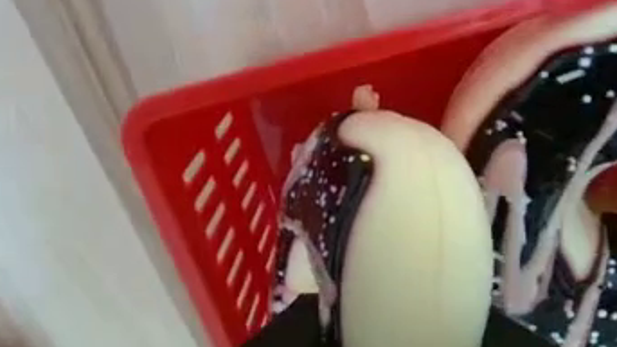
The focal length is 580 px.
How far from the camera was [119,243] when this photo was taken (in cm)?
18.4

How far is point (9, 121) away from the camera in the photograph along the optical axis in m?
0.167

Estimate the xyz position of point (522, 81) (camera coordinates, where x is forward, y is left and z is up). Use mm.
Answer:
(97, -36, 15)

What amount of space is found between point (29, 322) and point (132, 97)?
3.50 inches

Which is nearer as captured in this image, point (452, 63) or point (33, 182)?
point (452, 63)

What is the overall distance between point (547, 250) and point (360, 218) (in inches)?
1.87

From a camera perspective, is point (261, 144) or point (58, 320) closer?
point (261, 144)

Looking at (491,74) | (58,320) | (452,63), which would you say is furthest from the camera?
(58,320)

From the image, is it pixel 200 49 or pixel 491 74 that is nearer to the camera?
pixel 491 74

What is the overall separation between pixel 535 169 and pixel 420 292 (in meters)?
0.038

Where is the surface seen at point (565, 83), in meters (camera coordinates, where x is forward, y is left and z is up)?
(0.096, -0.043, 0.015)

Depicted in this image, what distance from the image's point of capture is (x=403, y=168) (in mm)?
82

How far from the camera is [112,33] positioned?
0.158 m

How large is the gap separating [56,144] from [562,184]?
0.136 meters

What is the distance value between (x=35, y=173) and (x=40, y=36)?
0.040m

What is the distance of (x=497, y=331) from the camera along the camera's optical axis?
0.085 meters

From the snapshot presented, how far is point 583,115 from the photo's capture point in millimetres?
98

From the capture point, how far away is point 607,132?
9.8cm

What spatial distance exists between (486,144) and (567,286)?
0.035 meters

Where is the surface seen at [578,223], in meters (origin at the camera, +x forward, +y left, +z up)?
(0.109, -0.052, -0.010)

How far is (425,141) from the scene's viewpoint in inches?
3.37

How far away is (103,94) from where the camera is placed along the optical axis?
0.541 feet

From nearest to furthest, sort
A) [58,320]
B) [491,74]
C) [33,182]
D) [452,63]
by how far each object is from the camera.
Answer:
[491,74] → [452,63] → [33,182] → [58,320]
